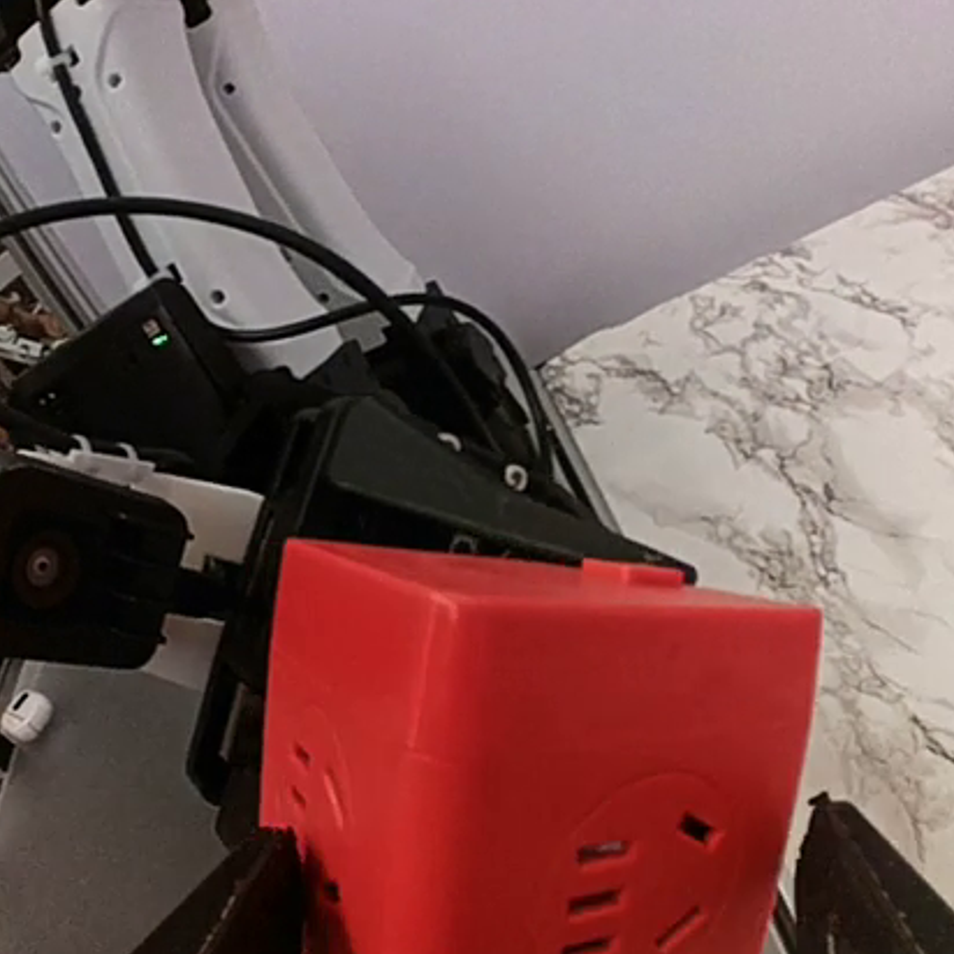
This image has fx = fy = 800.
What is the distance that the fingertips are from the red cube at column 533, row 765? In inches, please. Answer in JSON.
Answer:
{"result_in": 1.2}
